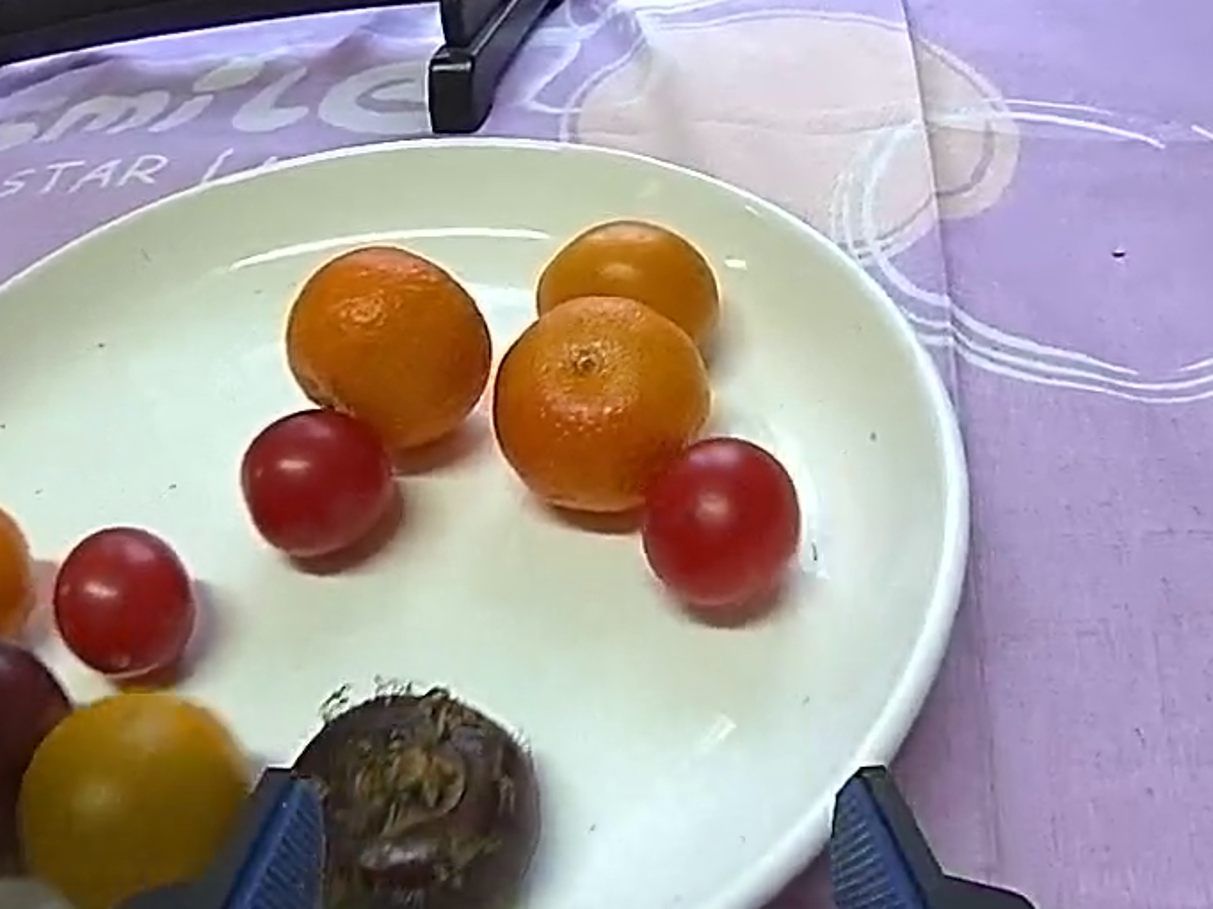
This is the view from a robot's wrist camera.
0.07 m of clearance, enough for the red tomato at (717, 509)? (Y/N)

Y

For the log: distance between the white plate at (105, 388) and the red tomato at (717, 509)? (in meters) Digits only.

0.178

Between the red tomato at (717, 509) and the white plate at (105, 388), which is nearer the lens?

red tomato

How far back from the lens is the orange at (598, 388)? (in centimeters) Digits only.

20.8

